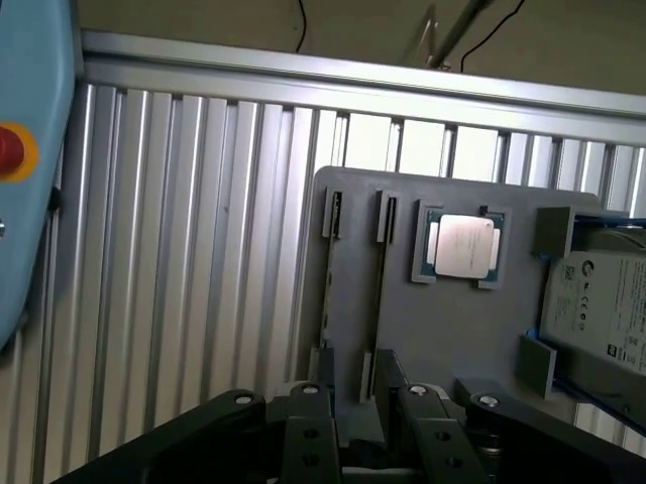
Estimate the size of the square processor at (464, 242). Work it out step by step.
Physical span ≈ 4.1 cm
Edges: (460, 276), (468, 216)
Span in the image = √((468 - 460)² + (276 - 216)²) = 61 px
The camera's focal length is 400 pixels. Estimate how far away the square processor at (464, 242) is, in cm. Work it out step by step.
Depth = focal length × physical span / span in the image = 400 × 4.1 / 61 = 26.9 cm
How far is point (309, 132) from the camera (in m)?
0.290
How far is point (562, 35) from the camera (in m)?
1.160
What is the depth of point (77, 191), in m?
0.287
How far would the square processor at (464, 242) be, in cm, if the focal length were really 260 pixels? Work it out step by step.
Depth = focal length × physical span / span in the image = 260 × 4.1 / 61 = 17.5 cm
